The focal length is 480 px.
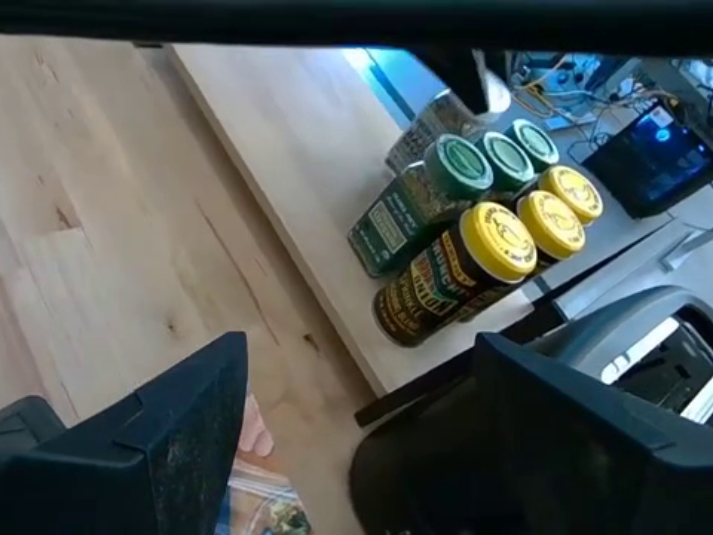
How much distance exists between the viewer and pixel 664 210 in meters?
2.892

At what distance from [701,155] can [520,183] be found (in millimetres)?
2931

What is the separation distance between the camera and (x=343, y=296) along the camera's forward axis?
34.4cm

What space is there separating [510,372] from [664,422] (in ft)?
0.086

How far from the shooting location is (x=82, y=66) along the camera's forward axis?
1.281 ft

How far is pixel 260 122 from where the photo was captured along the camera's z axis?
1.301 ft

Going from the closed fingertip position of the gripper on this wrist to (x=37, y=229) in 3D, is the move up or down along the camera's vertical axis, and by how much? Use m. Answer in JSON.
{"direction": "up", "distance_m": 0.044}

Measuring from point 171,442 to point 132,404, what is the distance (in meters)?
0.010

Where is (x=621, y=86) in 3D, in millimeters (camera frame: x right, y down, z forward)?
(1656, -1133, 3144)

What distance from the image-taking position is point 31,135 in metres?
0.332

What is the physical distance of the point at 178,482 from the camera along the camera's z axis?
0.065 meters

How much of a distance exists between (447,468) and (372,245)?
0.163 m

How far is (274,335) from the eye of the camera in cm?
35.0

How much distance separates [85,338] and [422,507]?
221 millimetres

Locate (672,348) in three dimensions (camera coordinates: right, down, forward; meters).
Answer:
(0.203, 0.052, 0.325)

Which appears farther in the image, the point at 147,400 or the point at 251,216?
the point at 251,216

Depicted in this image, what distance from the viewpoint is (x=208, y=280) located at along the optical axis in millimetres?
346

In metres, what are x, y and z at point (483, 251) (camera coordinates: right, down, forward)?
(0.069, -0.009, 0.271)

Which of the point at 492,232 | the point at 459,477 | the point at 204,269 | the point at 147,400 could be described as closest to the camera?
the point at 147,400

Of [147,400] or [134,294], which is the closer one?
[147,400]

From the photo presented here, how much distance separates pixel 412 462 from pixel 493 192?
0.600 ft

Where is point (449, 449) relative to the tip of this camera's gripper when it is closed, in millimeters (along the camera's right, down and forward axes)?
(46, 75, 141)

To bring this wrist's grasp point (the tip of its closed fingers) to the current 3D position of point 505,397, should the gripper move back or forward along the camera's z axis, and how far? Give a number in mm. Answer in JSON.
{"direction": "back", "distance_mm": 17}

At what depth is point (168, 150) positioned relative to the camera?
0.390 m

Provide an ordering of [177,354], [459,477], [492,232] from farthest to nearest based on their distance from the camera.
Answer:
1. [177,354]
2. [492,232]
3. [459,477]

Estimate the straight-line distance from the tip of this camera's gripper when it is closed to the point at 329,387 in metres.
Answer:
0.252

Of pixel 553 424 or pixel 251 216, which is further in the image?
pixel 251 216
